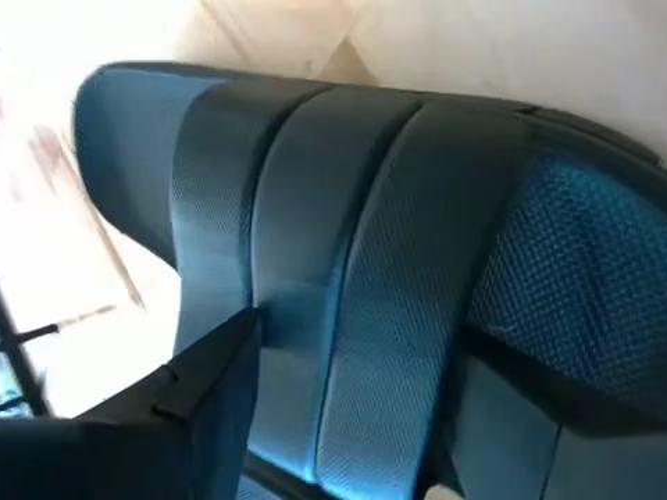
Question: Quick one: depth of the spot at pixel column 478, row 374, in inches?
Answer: 3.1

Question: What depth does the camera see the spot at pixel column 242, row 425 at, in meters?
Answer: 0.083

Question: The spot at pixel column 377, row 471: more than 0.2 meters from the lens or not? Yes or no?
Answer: no

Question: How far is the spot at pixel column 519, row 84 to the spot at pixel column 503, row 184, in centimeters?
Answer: 3.9

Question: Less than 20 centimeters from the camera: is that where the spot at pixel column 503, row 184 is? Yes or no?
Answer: yes

